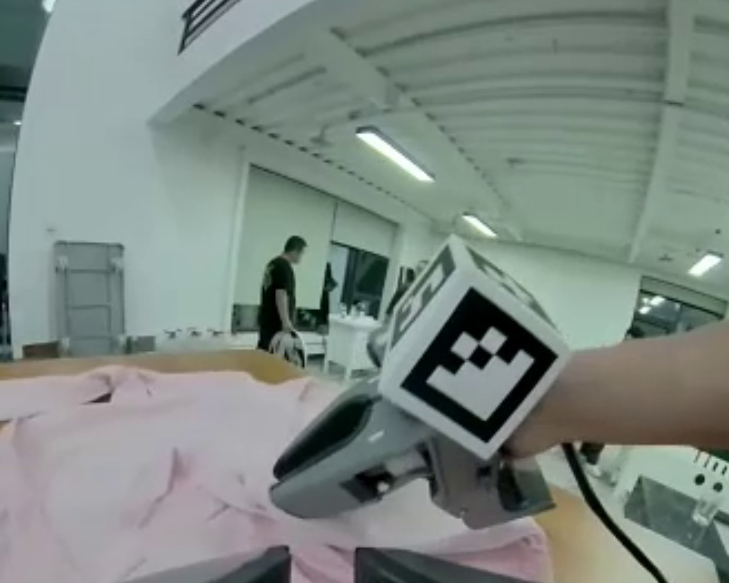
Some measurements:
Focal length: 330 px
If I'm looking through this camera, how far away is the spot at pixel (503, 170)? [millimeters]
3849 millimeters

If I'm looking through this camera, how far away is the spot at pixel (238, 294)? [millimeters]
4178 millimeters

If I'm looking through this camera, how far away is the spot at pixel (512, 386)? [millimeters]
136 millimeters

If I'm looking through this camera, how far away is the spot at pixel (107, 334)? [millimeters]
2688 millimeters

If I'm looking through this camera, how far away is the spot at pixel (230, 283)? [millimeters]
3920 millimeters

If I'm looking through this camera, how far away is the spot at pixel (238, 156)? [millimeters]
3843 millimeters

